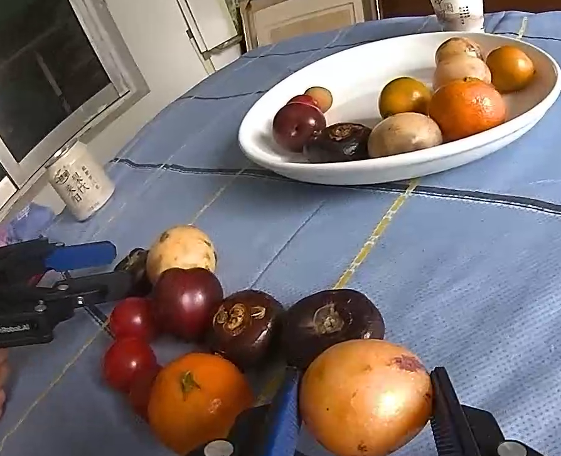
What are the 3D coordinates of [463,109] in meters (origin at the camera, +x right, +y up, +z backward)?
(0.100, 0.071, -0.197)

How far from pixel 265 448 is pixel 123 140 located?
59.24 inches

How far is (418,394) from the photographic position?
9.5cm

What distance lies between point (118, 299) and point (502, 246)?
9.12 inches

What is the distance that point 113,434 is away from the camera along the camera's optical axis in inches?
7.10

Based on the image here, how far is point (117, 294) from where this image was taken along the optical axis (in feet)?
0.780

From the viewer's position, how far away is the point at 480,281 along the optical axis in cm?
15.5

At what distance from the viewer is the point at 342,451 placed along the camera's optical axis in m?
0.094

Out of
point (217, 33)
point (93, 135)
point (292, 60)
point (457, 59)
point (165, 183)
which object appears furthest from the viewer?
point (217, 33)

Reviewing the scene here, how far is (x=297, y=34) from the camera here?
1.412 m

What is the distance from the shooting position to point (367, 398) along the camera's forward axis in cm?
9.4

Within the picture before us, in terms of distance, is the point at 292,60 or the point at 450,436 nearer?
the point at 450,436

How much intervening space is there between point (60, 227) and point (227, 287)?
1.253ft

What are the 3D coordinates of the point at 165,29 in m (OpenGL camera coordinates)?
(-0.506, 0.812, -1.394)

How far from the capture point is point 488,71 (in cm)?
24.0

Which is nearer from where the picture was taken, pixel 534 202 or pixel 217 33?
pixel 534 202

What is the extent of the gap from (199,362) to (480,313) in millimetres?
119
